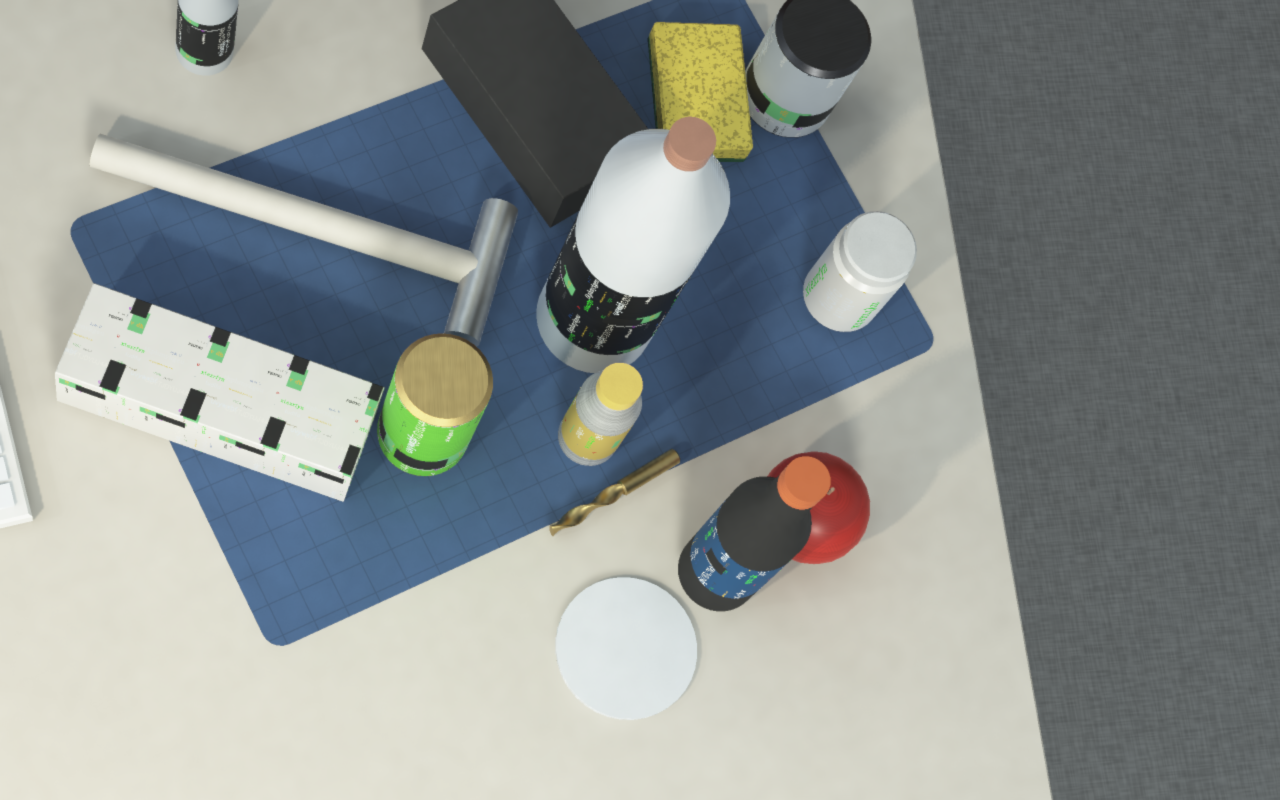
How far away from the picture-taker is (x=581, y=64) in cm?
168.6

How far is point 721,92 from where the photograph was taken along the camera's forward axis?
173.8 cm

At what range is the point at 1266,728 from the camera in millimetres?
2447

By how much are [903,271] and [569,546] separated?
31.1cm

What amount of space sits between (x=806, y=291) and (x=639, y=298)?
22.3cm

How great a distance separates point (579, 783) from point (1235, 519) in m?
1.19

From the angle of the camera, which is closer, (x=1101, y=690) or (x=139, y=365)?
(x=139, y=365)

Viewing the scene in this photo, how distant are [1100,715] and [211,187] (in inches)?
48.04

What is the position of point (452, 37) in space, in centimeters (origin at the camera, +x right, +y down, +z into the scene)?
(-13.8, -26.7, 167.0)

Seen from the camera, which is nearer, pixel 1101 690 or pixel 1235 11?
pixel 1101 690

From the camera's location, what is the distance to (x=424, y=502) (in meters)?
1.61

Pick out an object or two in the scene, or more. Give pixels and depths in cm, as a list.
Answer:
- coaster (626, 648): 160.3 cm

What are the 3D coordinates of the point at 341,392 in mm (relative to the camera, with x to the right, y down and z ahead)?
(-205, -5, 1559)

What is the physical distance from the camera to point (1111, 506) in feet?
8.18

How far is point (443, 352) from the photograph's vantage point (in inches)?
59.76

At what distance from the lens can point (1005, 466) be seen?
248.1 centimetres

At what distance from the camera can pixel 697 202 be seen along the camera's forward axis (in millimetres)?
1432

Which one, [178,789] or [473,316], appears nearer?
[178,789]
